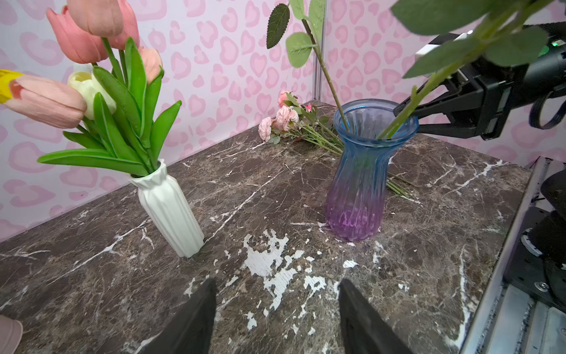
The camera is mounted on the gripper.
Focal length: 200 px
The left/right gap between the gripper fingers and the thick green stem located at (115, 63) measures 161 mm left.
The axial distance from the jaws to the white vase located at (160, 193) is 188 mm.
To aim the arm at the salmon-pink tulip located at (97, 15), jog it 137 mm left and 123 mm up.
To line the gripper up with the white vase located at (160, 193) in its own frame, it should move 171 mm left and 65 mm down.
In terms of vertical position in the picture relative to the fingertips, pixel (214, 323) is further down.
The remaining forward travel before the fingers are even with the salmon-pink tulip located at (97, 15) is 124 mm.
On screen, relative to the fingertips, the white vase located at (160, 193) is higher.
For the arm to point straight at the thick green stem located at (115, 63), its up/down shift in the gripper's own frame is 93 mm up.
